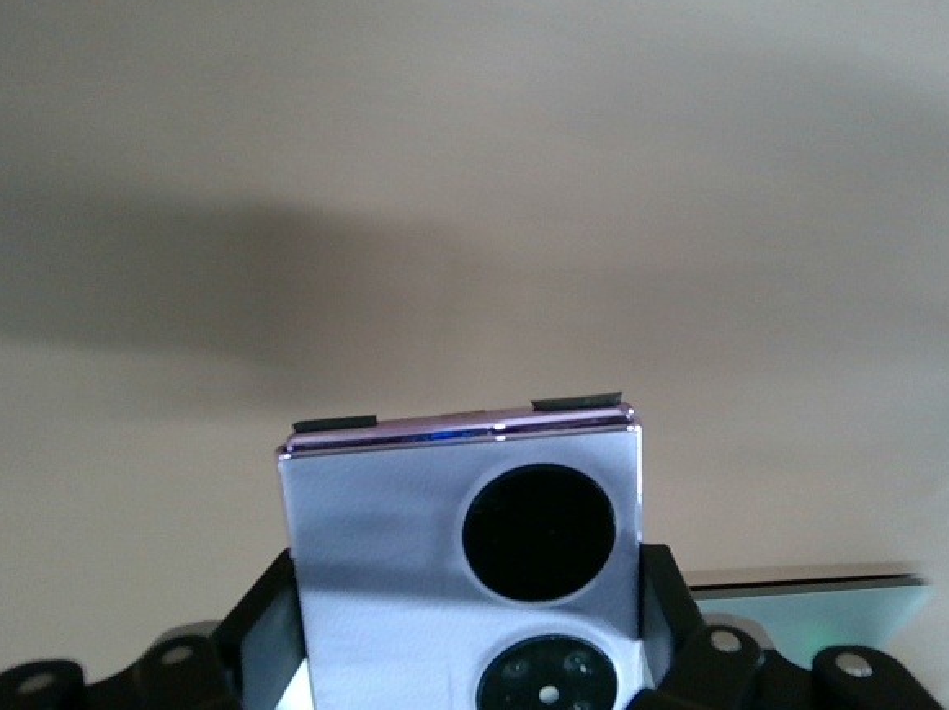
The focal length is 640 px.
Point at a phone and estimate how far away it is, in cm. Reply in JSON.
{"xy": [467, 542], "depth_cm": 13.2}
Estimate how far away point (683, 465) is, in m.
0.372
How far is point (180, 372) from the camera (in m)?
0.259
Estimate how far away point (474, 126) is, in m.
0.236
